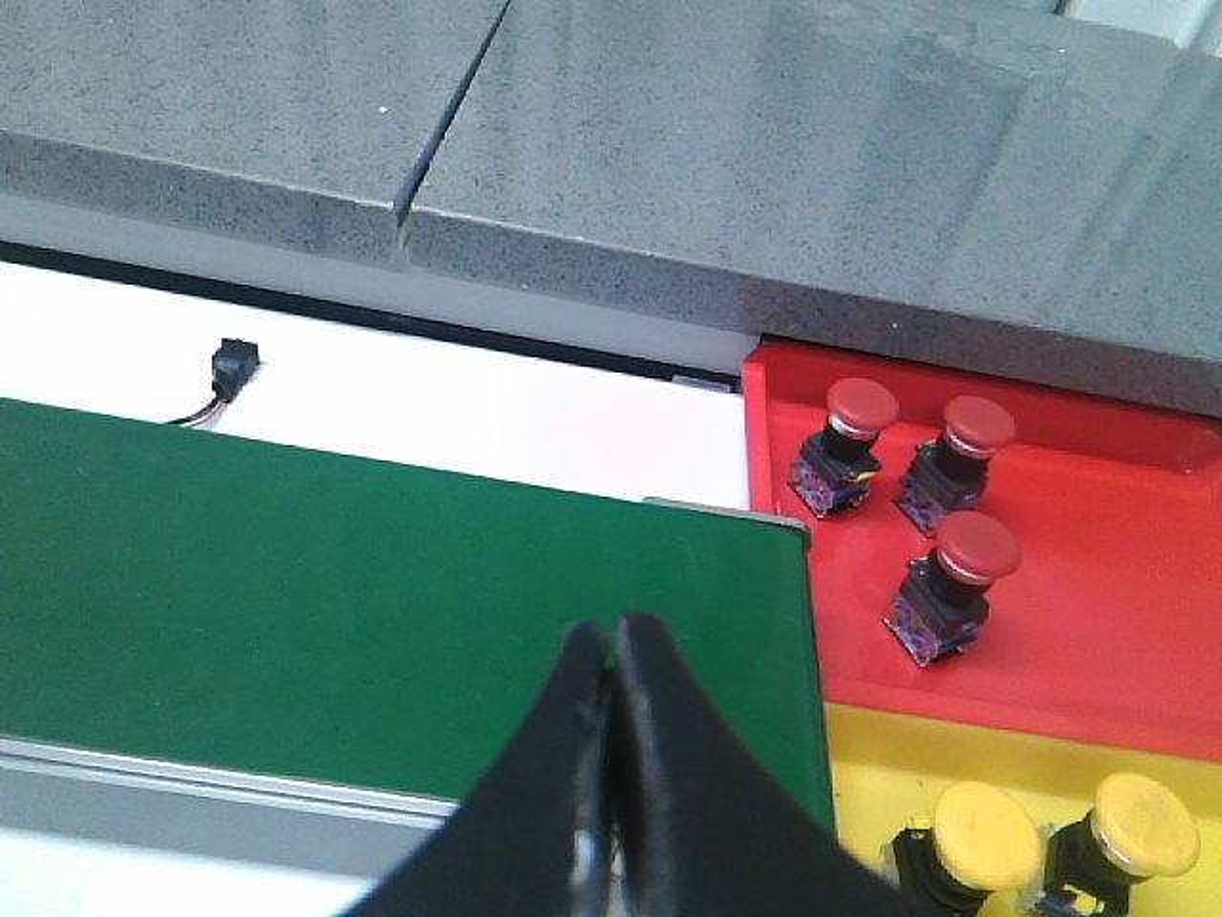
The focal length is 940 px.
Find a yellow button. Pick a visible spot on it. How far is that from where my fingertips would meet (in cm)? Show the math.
Where the fingertips would meet: pixel (629, 694), depth ≈ 11.7 cm
Yellow button: pixel (986, 839), depth ≈ 32.7 cm
Forward = object depth - fingertip depth = 32.7 - 11.7 = 21.0 cm
Right of the fingertips ≈ 12.8 cm
Down from the fingertips ≈ 10.7 cm
Straight-line distance = sqrt(forward^2 + right^2 + down^2) = sqrt(21.0^2 + 12.8^2 + 10.7^2) = 26.8 cm
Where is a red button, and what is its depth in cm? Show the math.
Pixel: (978, 549)
Edges: (938, 548), (1018, 548)
Apparent span = 1018 - 938 = 80 px
Physical span ≈ 3.6 cm
Distance = focal length * physical span / apparent span = 940 * 3.6 / 80 = 42.3 cm
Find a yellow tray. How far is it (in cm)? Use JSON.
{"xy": [892, 759], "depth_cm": 42.3}
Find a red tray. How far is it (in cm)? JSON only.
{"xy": [1096, 648], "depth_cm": 49.3}
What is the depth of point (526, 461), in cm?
53.1
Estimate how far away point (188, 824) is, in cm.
33.6
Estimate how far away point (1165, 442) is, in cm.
59.4
